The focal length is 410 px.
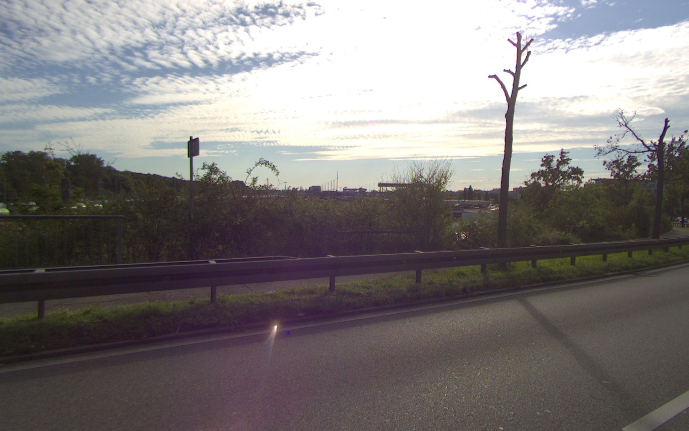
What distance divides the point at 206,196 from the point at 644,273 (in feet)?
37.4

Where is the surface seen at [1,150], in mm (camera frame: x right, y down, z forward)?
(-9209, -1687, 10944)

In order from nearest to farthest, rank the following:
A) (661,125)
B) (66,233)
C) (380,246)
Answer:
(66,233), (380,246), (661,125)

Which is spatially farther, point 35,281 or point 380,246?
point 380,246

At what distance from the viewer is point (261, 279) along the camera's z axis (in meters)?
5.75

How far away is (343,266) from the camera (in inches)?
262

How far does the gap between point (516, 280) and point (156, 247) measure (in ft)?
26.1

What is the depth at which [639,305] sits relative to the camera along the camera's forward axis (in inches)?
282

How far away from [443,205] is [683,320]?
7.66m

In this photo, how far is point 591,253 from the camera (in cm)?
1347

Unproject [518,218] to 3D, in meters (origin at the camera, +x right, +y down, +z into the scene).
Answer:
(7.16, 0.12, 17.22)

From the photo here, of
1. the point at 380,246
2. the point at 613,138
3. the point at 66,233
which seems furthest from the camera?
the point at 613,138

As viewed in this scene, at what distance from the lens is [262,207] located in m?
9.71

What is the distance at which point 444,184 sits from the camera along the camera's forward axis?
1432cm

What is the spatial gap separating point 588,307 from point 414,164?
23.6 ft

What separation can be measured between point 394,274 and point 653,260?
10.2 meters

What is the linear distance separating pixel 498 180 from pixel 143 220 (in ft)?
28.5

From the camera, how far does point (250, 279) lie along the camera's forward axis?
5.82m

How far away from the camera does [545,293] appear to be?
26.0ft

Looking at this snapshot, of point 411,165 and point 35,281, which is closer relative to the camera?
point 35,281

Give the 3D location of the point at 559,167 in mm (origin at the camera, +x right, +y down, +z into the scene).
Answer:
(18110, -3864, 35177)

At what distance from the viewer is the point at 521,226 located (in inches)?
679

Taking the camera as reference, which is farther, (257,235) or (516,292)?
(257,235)
